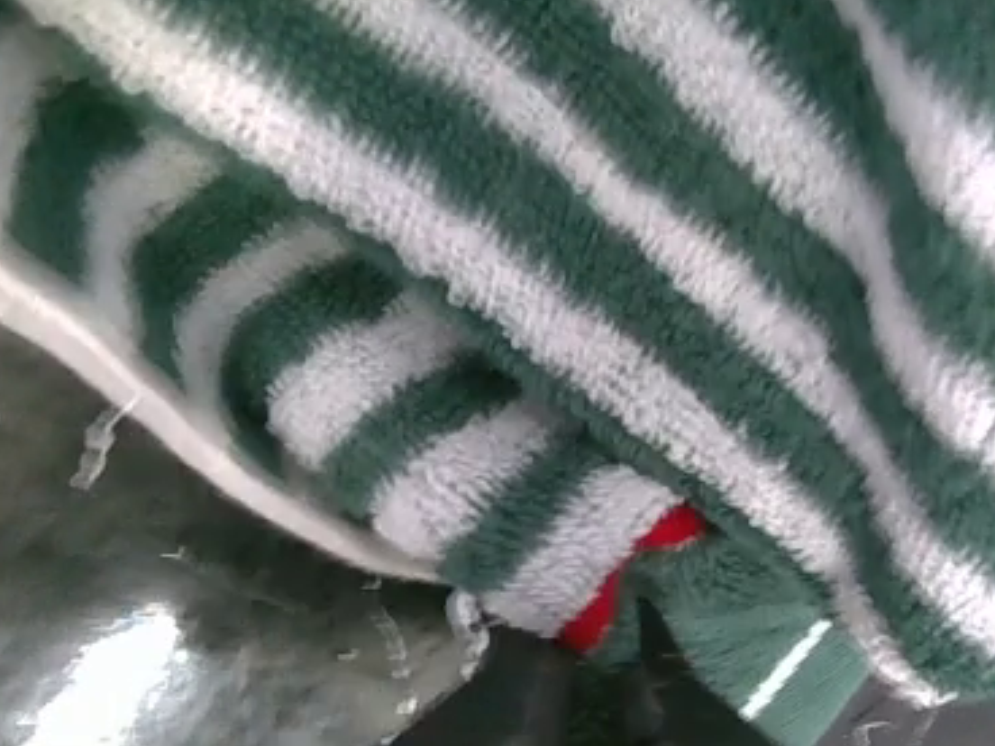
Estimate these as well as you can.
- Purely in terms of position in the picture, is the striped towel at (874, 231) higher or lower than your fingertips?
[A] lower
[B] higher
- B
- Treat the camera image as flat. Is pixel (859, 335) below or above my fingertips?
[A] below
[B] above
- B
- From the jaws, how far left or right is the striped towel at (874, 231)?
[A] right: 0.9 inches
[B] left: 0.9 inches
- A
